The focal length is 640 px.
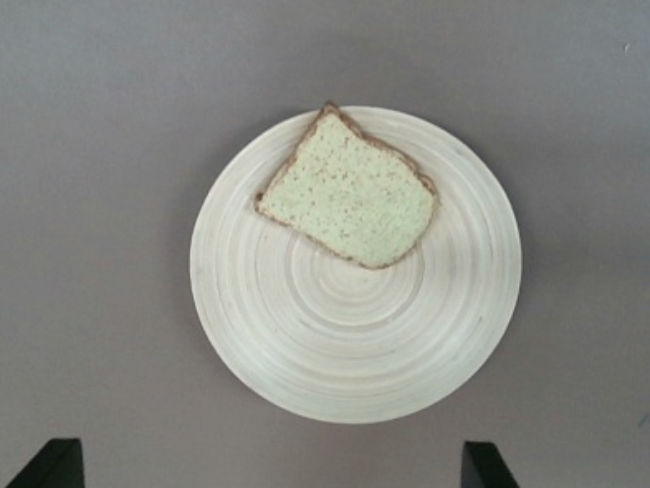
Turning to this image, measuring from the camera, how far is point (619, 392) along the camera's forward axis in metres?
0.669

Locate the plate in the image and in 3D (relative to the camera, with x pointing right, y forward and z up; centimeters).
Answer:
(343, 348), at (1.7, 63.0, -10.2)

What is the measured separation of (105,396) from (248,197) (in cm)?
26.9

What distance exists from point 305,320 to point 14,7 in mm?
393

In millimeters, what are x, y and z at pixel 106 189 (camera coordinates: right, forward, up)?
(-210, 609, 52)

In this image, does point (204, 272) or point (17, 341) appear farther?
point (17, 341)

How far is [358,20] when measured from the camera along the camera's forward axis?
57.5cm

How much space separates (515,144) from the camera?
1.985ft

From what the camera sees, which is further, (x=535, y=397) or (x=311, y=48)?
(x=535, y=397)

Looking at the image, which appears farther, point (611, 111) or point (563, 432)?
point (563, 432)

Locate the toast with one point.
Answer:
(349, 189)

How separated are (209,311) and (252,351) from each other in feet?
0.191

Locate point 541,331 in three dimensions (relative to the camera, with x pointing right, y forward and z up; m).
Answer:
(0.219, 0.652, -0.089)

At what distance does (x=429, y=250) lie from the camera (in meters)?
0.606

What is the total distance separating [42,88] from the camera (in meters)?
0.585

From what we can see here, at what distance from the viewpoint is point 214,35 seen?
1.890ft

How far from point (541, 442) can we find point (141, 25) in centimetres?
57.8

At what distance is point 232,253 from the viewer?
0.596 metres

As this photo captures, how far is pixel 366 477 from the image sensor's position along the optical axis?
69.1 cm
